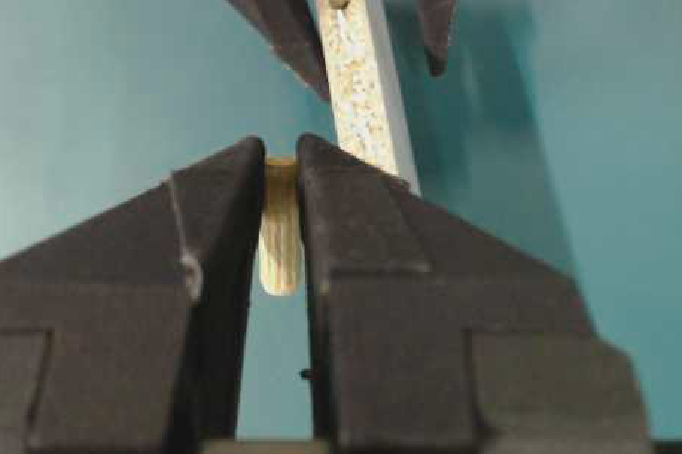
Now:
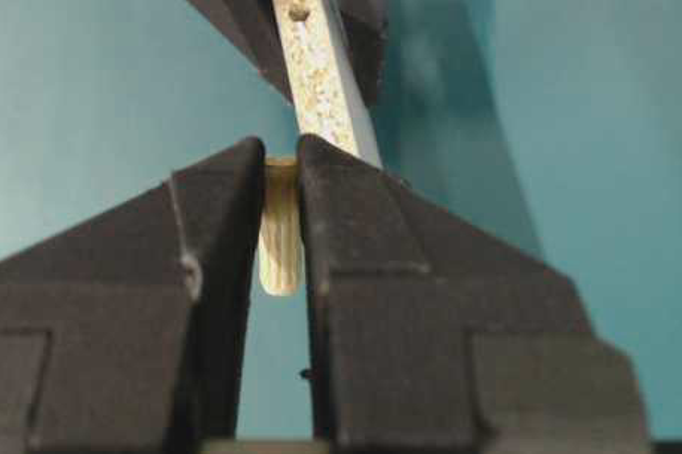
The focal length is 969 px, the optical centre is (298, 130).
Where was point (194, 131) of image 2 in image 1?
[226, 120]
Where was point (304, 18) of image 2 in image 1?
[344, 6]
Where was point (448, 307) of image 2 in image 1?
on the gripper
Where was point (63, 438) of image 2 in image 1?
on the gripper
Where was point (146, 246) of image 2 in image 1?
on the gripper
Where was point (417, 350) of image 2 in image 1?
on the gripper
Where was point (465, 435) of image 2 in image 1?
on the gripper
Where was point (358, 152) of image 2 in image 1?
[396, 141]
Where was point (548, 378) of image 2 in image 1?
on the gripper
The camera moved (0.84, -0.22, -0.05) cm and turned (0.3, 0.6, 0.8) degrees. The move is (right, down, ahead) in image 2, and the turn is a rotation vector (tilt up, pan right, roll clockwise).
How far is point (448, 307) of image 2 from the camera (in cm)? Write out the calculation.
Match in image 1: it moves with the camera, so can't triangulate
Depth: about 8.6 cm
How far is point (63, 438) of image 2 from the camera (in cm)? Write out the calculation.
Match in image 1: it moves with the camera, so can't triangulate
Depth: about 7.9 cm
